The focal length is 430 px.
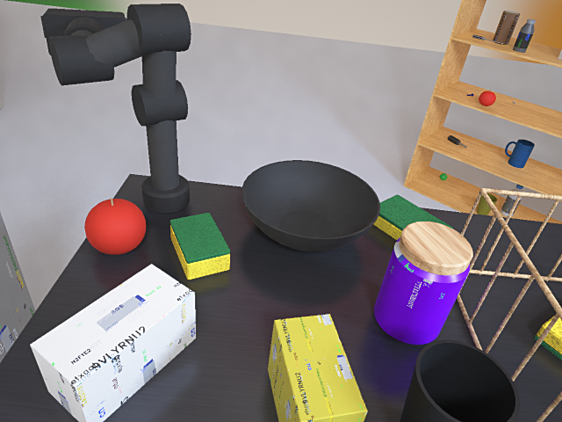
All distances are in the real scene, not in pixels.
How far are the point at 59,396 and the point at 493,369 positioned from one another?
37.4 cm

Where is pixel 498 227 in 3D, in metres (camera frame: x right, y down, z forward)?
(0.352, 0.026, 0.693)

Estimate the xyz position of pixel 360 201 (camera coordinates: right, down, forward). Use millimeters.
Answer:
(120, -14, 647)

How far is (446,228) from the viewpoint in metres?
0.46

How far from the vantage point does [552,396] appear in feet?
1.47

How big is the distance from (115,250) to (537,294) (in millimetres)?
555

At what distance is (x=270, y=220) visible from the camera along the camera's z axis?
637 millimetres

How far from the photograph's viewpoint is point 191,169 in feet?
7.18

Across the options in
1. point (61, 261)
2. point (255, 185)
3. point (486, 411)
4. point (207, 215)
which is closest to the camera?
point (486, 411)

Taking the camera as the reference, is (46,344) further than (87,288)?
No

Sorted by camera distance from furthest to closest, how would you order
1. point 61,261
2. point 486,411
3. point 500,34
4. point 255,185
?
1. point 500,34
2. point 61,261
3. point 255,185
4. point 486,411

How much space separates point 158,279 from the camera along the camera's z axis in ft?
1.42

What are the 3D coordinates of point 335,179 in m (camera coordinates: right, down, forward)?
(0.087, -0.050, 0.679)

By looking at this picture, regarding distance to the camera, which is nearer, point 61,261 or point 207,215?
point 207,215

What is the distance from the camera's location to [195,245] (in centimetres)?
53.5

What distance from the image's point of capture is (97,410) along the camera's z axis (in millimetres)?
369

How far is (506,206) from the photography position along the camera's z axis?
6.852 ft

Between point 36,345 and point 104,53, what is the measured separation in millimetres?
317

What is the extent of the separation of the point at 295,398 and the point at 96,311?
0.20 m

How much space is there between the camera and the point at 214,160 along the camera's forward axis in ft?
7.49

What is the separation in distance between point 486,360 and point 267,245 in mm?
321

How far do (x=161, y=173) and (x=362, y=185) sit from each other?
29.7cm

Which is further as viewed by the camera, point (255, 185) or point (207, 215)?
point (255, 185)
